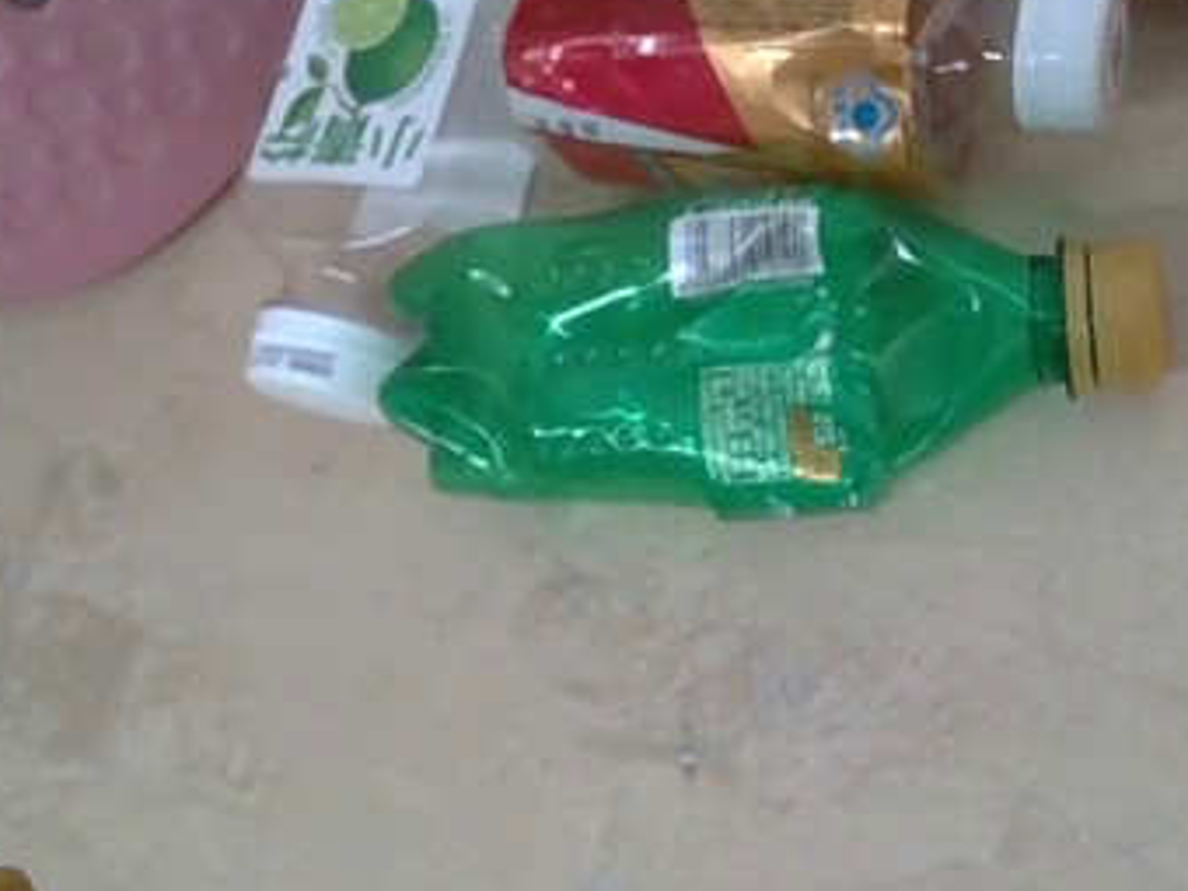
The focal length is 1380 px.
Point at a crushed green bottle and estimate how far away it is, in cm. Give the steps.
Location: (742, 354)
Endpoints: (391, 375), (1169, 332)
Size in the image = sqrt((1169 - 391)**2 + (375 - 332)**2) = 779 px
Real size ~ 15.6 cm
Distance = focal length * real size / size in the image = 1380 * 15.6 / 779 = 27.6 cm
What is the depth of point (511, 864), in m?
0.30
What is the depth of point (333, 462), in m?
0.35
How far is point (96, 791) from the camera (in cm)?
35.4
